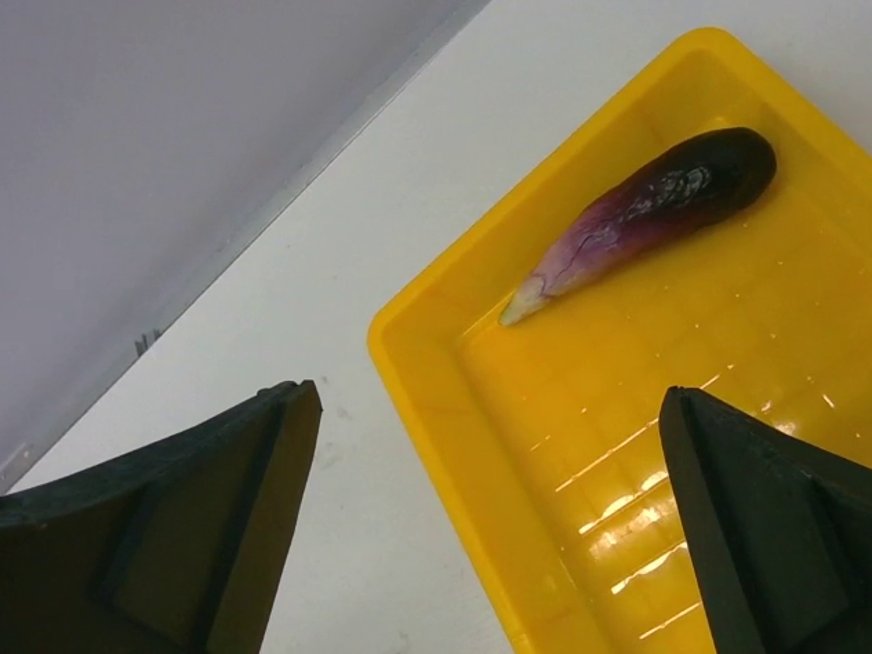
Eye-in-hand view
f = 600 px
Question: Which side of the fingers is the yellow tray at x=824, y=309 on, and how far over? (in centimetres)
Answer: right: 16.0

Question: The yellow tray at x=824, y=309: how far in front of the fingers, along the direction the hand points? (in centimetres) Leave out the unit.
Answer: 10.8

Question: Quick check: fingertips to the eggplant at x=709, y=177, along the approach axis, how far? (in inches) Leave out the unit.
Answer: 6.2

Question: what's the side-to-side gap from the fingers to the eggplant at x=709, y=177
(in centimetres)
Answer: right: 10.5

